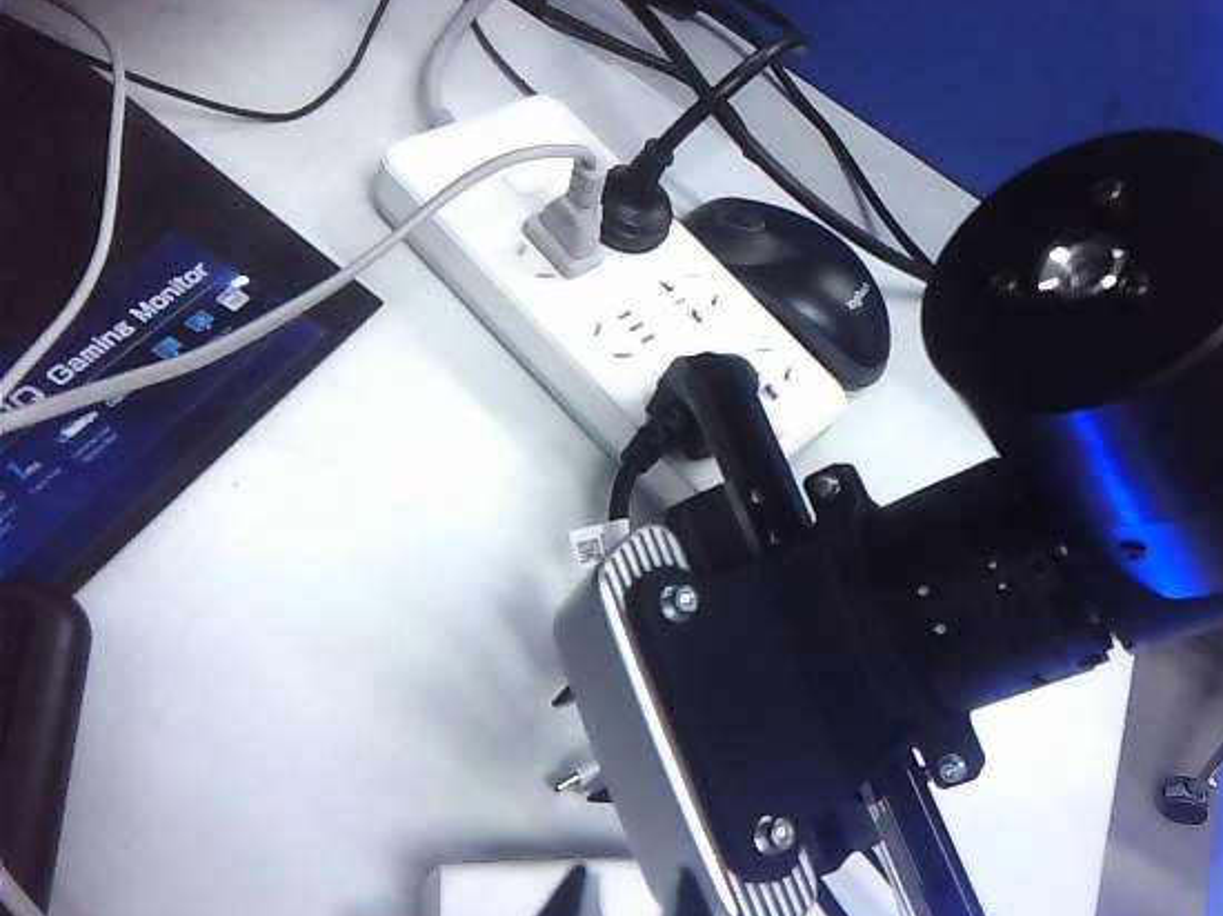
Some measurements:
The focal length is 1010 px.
longest side of the mouse (centimetres) = 10
range to the mouse (centimetres) = 42
